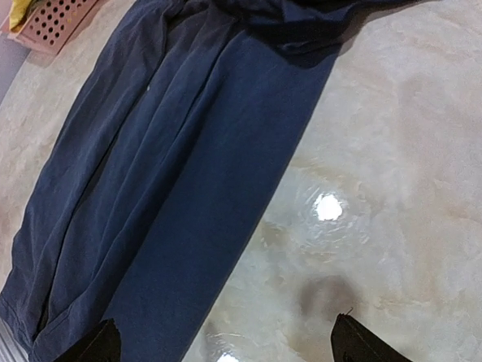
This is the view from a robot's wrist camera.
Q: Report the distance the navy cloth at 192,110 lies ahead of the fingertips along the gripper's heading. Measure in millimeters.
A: I'd say 160 mm.
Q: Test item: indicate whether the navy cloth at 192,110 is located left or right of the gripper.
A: That's left.
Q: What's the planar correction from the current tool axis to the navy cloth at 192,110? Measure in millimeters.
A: It's 25 mm left and 58 mm up.
